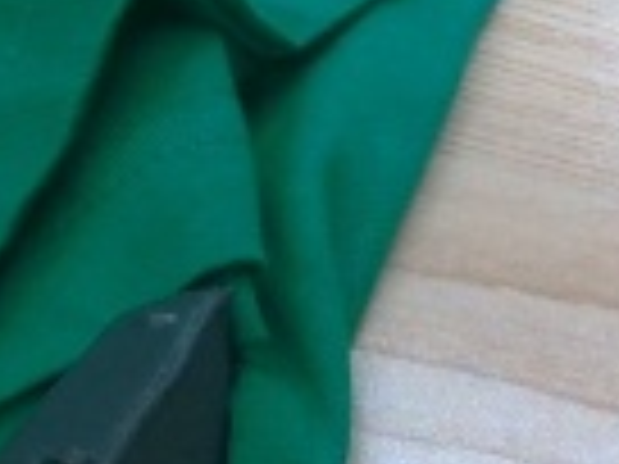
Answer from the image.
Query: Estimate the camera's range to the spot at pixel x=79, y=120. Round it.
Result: About 10 cm.
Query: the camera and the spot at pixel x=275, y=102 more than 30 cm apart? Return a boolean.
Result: False
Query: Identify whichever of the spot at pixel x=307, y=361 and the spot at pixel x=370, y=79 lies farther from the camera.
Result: Farther: the spot at pixel x=370, y=79
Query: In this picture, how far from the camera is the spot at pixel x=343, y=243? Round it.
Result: Roughly 11 cm.
